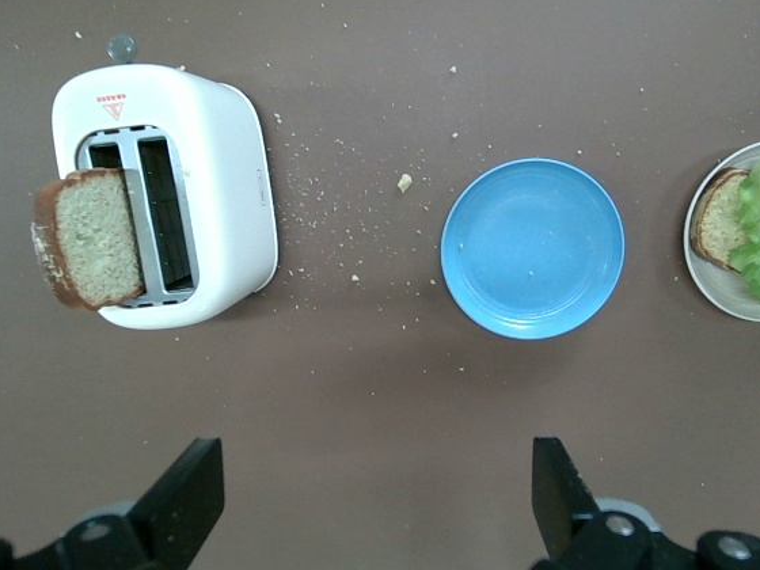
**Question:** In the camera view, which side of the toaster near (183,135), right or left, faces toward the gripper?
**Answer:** Right.

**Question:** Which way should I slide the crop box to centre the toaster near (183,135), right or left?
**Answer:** Left.

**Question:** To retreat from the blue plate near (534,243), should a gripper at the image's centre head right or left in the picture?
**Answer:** Left.

